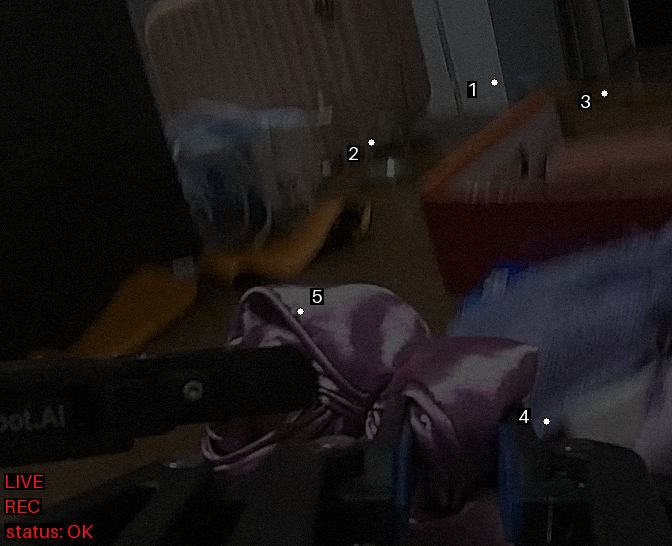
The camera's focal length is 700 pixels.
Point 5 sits 18 centimeters from the camera.
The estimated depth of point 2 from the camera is 68 centimeters.
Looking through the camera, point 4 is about 27 centimeters away.
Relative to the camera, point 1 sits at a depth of 290 centimeters.
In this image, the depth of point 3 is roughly 52 centimeters.
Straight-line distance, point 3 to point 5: 44 centimeters.
